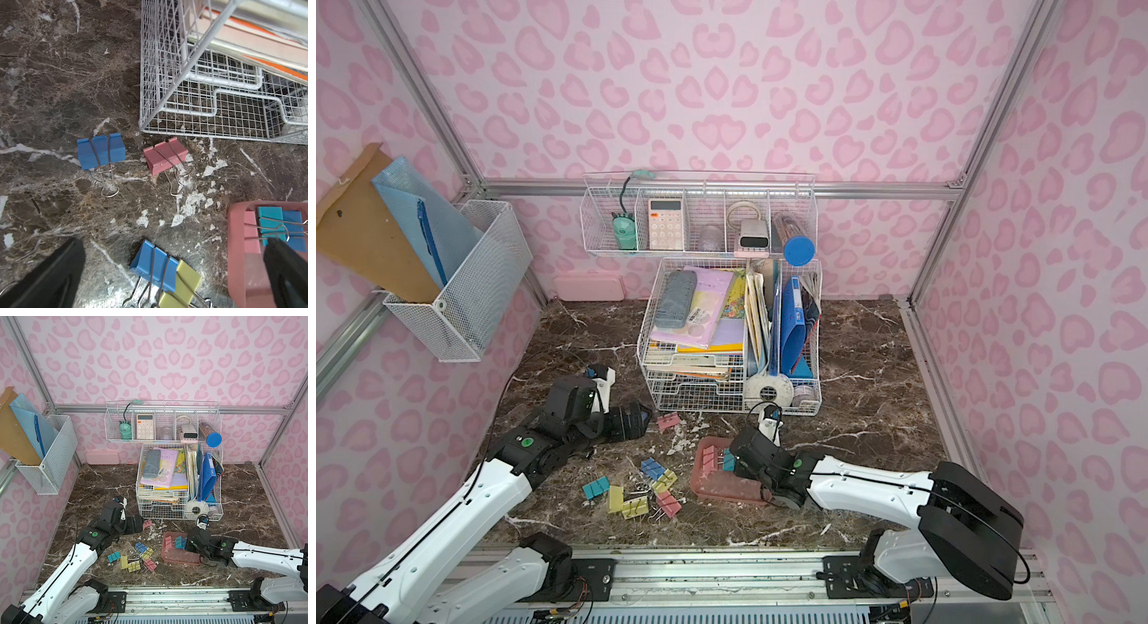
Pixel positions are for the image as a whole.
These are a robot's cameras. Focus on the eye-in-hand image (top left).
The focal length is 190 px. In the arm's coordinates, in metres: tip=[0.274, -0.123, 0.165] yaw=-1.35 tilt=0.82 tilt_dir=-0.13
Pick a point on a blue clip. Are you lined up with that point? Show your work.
Blue clip: pixel (101, 151)
Where the gripper would land if it went straight down: (131, 220)
Error right in the picture ≈ -0.042 m
Error up in the picture ≈ 0.071 m
Picture right, in the arm's axes = (cos(yaw), sin(yaw)) = (cos(-1.35), sin(-1.35)) = (0.219, -0.976)
Picture up, in the arm's axes = (-sin(yaw), cos(yaw)) = (0.976, 0.219)
Move = error right * picture right + error up * picture up = -0.042 * (0.219, -0.976) + 0.071 * (0.976, 0.219) = (0.060, 0.057) m
New position = tip + move = (0.274, -0.123) + (0.060, 0.057) = (0.334, -0.066) m
Distance to move = sqrt(0.060^2 + 0.057^2) = 0.083 m
Lined up (within 0.02 m)? 0.083 >= 0.02, so no
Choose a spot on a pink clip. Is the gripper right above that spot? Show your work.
Pink clip: pixel (164, 155)
Where the gripper would land if it went straight down: (131, 220)
Error right in the picture ≈ 0.032 m
Error up in the picture ≈ 0.072 m
Picture right, in the arm's axes = (cos(yaw), sin(yaw)) = (cos(-1.35), sin(-1.35)) = (0.219, -0.976)
Picture up, in the arm's axes = (-sin(yaw), cos(yaw)) = (0.976, 0.219)
Move = error right * picture right + error up * picture up = 0.032 * (0.219, -0.976) + 0.072 * (0.976, 0.219) = (0.077, -0.015) m
New position = tip + move = (0.274, -0.123) + (0.077, -0.015) = (0.351, -0.138) m
Distance to move = sqrt(0.077^2 + (-0.015)^2) = 0.078 m
Lined up (within 0.02 m)? 0.078 >= 0.02, so no
